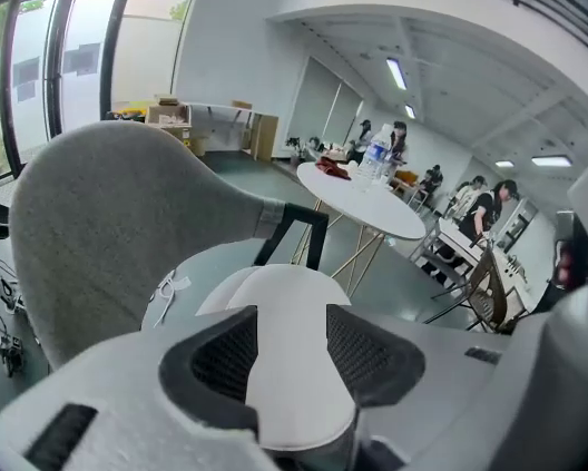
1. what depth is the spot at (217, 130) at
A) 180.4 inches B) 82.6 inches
B)
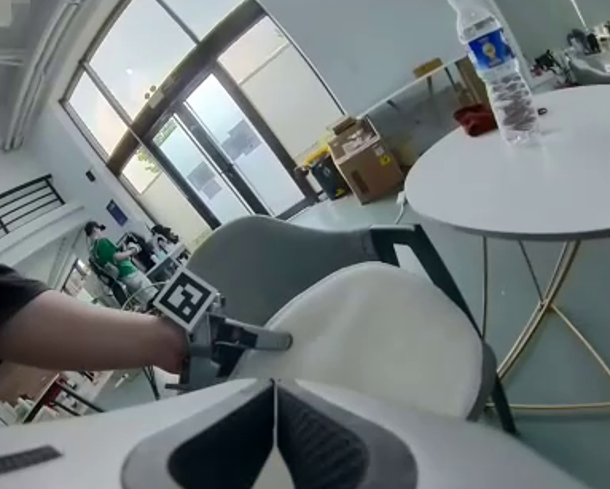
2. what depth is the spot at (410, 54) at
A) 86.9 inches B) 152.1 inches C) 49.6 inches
A)
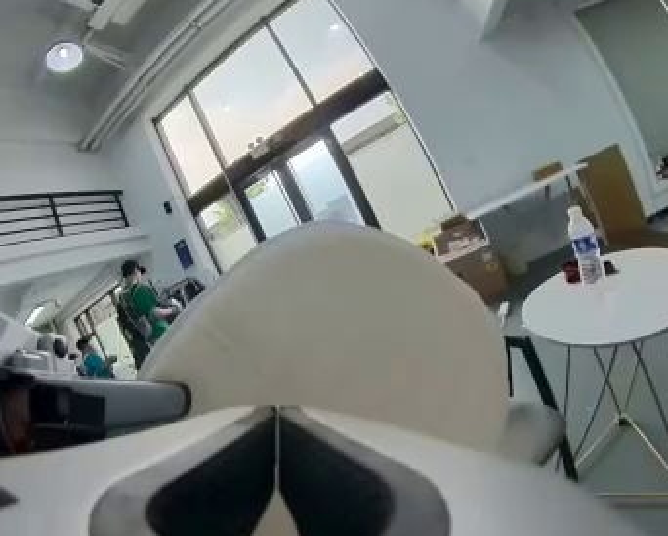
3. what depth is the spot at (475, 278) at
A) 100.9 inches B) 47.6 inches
A)
